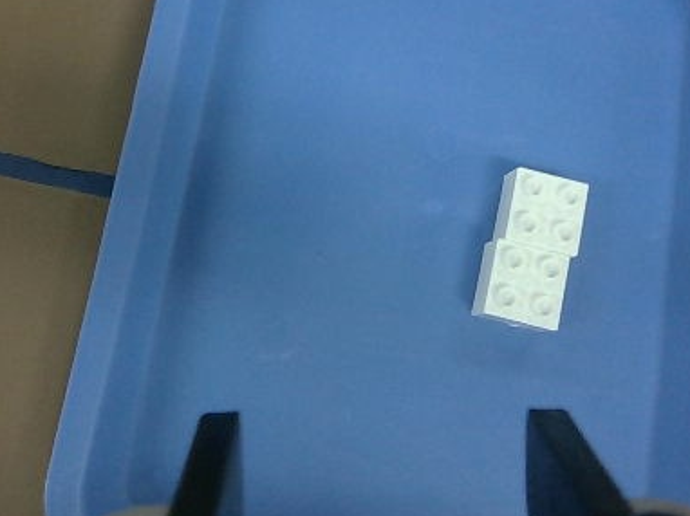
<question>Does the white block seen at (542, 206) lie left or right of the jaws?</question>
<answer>Right.</answer>
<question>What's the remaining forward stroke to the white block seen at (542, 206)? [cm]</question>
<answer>22.3 cm.</answer>
